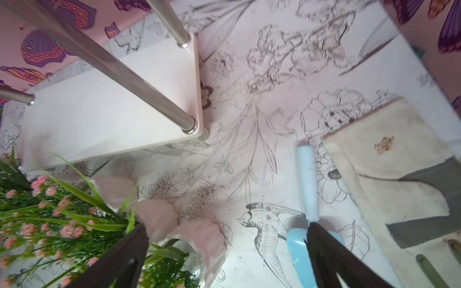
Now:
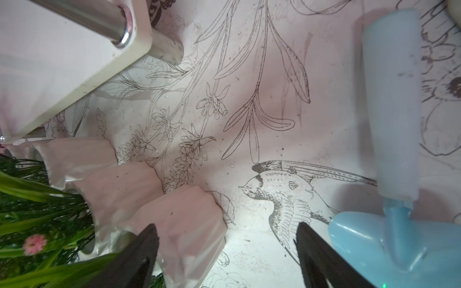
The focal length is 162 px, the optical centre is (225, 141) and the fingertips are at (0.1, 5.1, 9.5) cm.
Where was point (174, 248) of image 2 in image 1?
[204, 249]
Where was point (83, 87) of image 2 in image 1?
[146, 146]
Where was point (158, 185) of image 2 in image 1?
[176, 218]
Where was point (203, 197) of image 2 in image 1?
[213, 225]
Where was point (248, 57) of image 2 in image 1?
[247, 145]
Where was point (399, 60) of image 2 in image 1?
[307, 163]
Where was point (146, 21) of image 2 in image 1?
[202, 124]
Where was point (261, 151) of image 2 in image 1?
[252, 197]
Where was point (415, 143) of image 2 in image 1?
[316, 196]
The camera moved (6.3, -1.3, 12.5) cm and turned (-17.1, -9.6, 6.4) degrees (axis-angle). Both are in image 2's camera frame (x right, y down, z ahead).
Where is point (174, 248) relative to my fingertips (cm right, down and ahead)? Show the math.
Same point in image 1: (204, 249)
Lens distortion: small
With the camera's turn undone = (204, 249) rotated by (17.1, 9.6, -6.4) degrees = (240, 189)
Parallax in x = 240 - 174 = 66 px
Pixels from centre = 240 - 225 = 15 px
Depth = (focal length × move right - pixels from centre × move ahead) / parallax = (162 × 6.3 - 15 × 12.5) / 66 = (1020.6 - 187.5) / 66 = 833.1 / 66 = 12.6 cm
Right of the camera ≈ -4.0 cm
Down from the camera ≈ 7.8 cm
Offset = (right, down, depth) - fingertips = (-4.0, 7.8, 12.6) - (0.1, 5.1, 9.5) = (-4.1, 2.7, 3.1) cm
Between the fingers? no
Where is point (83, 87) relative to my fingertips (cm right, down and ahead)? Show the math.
Same point in image 1: (146, 146)
Lens distortion: small
With the camera's turn undone = (146, 146) rotated by (17.1, 9.6, -6.4) degrees = (174, 105)
Parallax in x = 174 - 83 = 91 px
Pixels from centre = 174 - 225 = -51 px
Depth = (focal length × move right - pixels from centre × move ahead) / parallax = (162 × 6.3 - (-51) × 12.5) / 91 = (1020.6 - (-637.5)) / 91 = 1658.1 / 91 = 18.2 cm
Right of the camera ≈ -16.0 cm
Down from the camera ≈ -5.6 cm
Offset = (right, down, depth) - fingertips = (-16.0, -5.6, 18.2) - (0.1, 5.1, 9.5) = (-16.1, -10.7, 8.7) cm
Between the fingers? no
